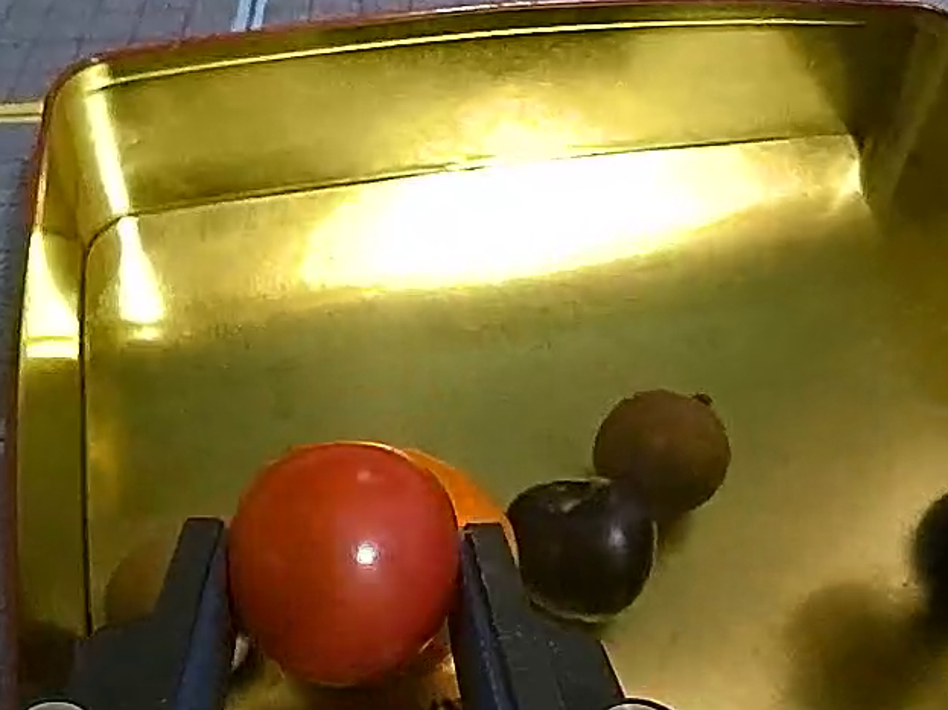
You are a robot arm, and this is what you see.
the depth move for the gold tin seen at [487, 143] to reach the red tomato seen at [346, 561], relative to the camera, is closer
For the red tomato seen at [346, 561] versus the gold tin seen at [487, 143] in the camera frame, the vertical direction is down.
